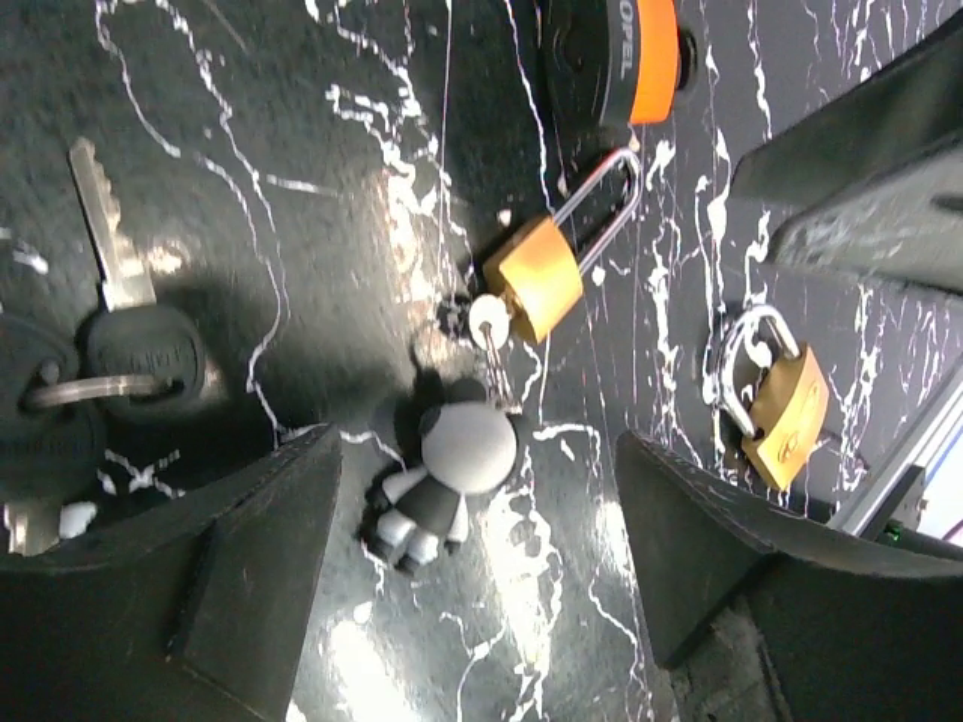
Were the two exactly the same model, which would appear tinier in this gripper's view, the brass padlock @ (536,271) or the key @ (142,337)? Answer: The brass padlock.
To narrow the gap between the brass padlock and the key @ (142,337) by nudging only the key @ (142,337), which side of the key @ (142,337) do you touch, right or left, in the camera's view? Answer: Left.
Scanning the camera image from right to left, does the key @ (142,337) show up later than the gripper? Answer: Yes.
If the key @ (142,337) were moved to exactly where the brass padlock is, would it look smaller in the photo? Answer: Yes.
